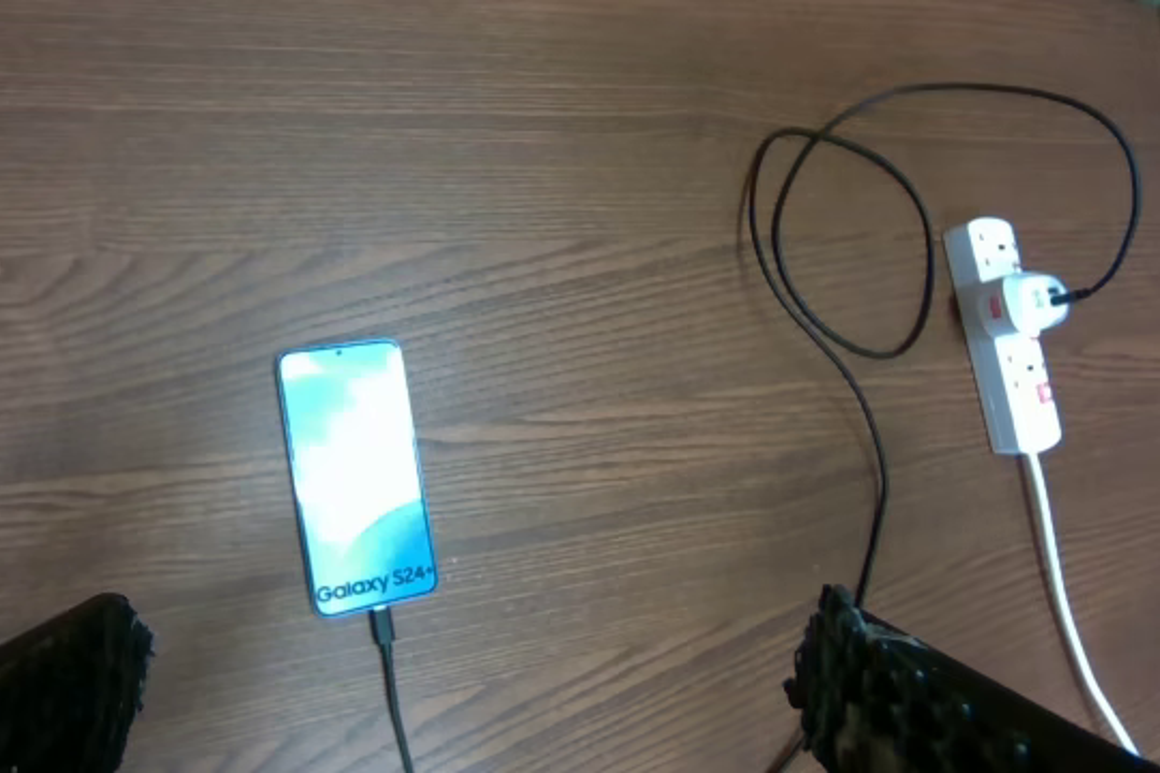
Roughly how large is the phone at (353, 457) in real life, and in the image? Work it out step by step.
Physical span ≈ 15.8 cm
Endpoints: (336, 343), (376, 604)
Span in the image = √((376 − 336)² + (604 − 343)²) = 264 px
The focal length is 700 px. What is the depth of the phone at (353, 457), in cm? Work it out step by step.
Distance = focal length × physical span ÷ span in the image = 700 × 15.8 ÷ 264 = 41.9 cm
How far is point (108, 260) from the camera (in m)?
0.398
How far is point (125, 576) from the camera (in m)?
0.380
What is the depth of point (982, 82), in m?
0.672
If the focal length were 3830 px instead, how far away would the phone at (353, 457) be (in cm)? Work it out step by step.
Distance = focal length × physical span ÷ span in the image = 3830 × 15.8 ÷ 264 = 229.2 cm
